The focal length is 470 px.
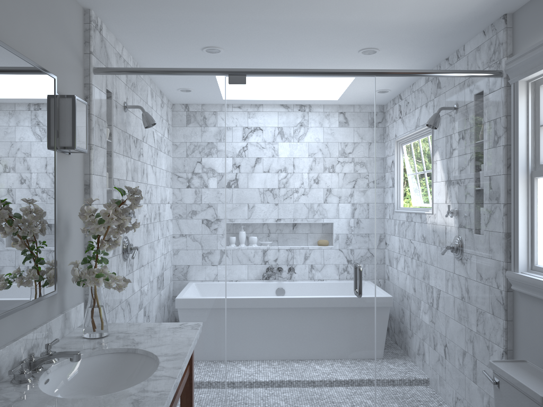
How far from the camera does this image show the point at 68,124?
2.17 m

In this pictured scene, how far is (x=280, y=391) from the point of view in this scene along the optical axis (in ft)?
16.0

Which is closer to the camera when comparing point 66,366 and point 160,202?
point 66,366

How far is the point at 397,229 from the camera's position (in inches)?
257

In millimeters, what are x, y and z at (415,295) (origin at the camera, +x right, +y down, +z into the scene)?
(1775, 1134, 5797)

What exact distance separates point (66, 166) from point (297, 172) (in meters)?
5.07

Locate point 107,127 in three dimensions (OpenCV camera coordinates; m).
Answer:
(-2.11, -0.97, 6.04)

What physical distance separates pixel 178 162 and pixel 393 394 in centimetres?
451

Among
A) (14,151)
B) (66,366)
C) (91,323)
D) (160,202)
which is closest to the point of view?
(14,151)

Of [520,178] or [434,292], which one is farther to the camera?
[434,292]

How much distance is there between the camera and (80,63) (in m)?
2.48

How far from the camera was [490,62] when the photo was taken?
2.76 meters

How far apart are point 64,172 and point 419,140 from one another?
562 cm

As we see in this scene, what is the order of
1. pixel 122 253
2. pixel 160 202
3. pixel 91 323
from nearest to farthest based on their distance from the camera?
pixel 91 323 < pixel 122 253 < pixel 160 202

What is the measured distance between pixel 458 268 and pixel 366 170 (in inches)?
93.7

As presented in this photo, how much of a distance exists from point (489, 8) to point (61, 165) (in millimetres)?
2353

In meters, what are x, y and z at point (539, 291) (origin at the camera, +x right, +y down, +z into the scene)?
(1.31, 0.43, 2.30)

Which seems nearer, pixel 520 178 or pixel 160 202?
pixel 520 178

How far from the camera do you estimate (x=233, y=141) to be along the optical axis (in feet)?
24.4

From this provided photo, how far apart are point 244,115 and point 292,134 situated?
869mm

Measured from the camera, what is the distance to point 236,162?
7.26 metres

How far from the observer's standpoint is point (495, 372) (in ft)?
7.45

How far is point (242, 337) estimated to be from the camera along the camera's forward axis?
5505 millimetres
